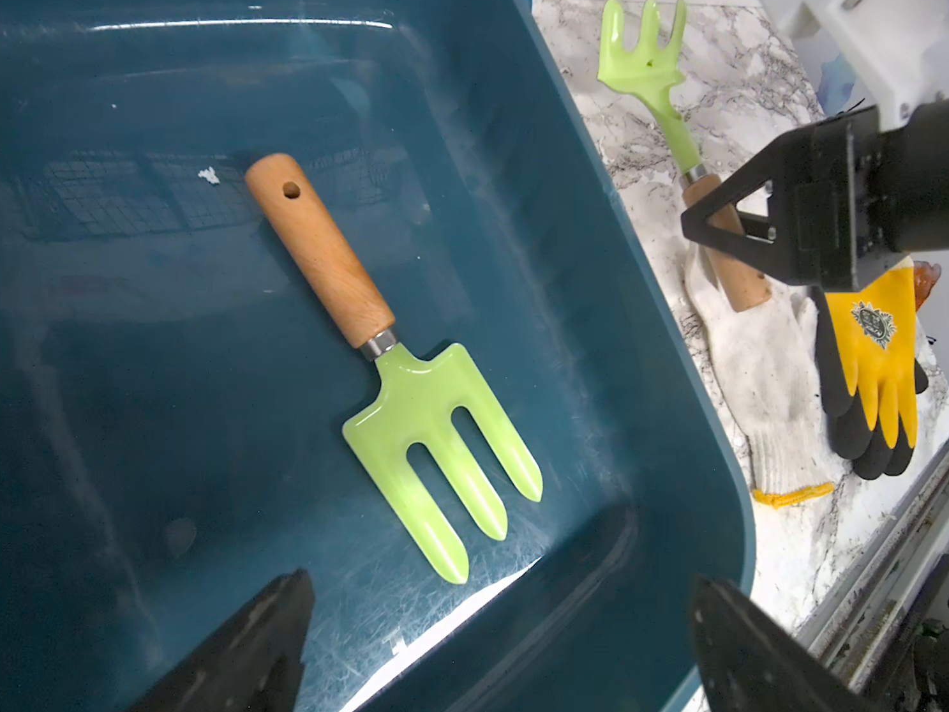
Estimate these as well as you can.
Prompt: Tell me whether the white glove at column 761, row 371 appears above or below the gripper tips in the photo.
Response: Above

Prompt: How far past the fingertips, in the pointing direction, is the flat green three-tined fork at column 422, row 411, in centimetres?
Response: About 11.0 cm

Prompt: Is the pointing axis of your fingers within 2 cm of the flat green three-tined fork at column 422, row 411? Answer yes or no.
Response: No

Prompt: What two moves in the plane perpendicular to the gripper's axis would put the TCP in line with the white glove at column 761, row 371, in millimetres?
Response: 203 mm right, 75 mm down

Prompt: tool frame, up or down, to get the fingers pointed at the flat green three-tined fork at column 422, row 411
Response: Down

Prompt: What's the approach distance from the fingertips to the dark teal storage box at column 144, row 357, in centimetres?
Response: About 8.8 cm

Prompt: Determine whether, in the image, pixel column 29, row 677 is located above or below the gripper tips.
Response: Below

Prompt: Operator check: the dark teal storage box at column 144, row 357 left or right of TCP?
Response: Left

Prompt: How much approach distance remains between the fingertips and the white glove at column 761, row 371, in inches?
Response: About 8.9 in

